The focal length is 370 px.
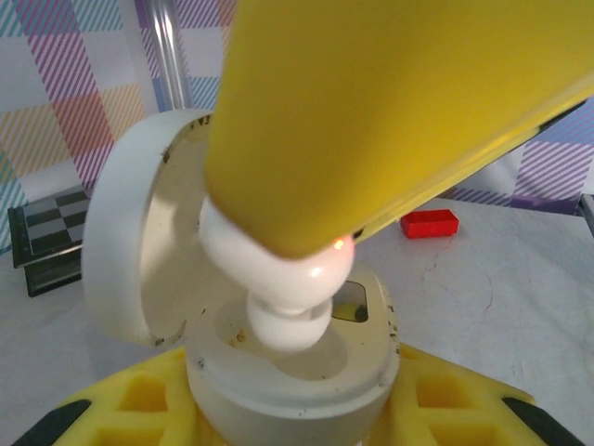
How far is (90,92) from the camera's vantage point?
0.60 m

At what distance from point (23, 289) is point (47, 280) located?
39 millimetres

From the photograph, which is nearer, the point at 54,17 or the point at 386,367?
the point at 386,367

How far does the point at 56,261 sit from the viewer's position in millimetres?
407

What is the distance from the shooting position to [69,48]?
0.56 metres

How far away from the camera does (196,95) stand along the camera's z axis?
2.477 feet

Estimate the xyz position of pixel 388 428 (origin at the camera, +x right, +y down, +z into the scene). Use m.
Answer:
(0.016, 0.034, 0.060)

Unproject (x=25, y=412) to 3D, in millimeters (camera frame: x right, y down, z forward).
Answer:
(-207, 146, 281)

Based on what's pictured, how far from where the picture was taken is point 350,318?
7.1 centimetres

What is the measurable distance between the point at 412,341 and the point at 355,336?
0.29m

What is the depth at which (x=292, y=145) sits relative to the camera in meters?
0.03

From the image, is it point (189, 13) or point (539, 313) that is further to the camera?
point (189, 13)

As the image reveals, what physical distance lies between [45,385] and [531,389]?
388mm

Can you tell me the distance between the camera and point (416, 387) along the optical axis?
65 millimetres

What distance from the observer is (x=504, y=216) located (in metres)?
0.50

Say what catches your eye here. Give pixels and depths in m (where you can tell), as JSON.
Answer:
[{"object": "earbud", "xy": [278, 279], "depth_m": 0.043}, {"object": "open charging case", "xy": [139, 252]}]

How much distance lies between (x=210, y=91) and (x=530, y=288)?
0.65 metres

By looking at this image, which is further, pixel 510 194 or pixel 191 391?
pixel 510 194
